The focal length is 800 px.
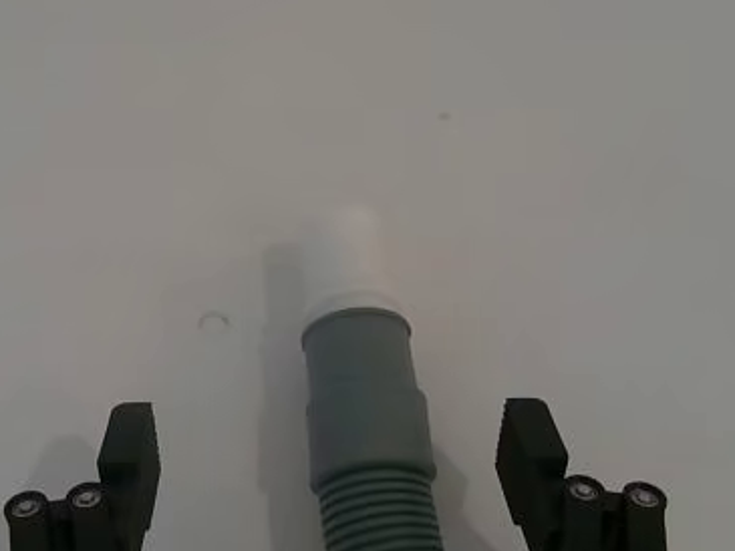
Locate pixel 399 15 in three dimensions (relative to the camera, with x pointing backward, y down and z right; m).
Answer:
(-0.250, -0.079, 0.009)

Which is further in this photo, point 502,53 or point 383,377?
point 502,53

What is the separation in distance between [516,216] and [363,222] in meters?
0.044

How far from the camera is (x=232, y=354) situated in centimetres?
19.3

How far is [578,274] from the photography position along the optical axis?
0.673ft

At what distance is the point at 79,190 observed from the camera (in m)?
0.214

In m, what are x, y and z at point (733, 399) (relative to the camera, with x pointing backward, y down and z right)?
(-0.188, 0.029, 0.084)

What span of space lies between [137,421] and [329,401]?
0.040 m

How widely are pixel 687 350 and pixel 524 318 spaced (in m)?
0.039

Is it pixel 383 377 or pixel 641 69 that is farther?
pixel 641 69

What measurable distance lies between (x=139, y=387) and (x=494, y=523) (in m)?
0.088

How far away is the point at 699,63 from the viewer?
0.242 m

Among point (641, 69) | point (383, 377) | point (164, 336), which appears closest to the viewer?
point (383, 377)

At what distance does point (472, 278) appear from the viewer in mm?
204

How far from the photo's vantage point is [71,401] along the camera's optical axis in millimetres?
184

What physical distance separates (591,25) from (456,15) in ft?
0.131

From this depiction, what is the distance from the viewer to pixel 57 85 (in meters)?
0.232

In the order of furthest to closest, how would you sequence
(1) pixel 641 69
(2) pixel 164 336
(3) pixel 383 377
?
(1) pixel 641 69 → (2) pixel 164 336 → (3) pixel 383 377

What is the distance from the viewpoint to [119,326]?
19.5 cm

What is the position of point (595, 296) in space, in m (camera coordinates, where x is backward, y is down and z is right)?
(-0.202, 0.006, 0.056)

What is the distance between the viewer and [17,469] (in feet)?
0.574
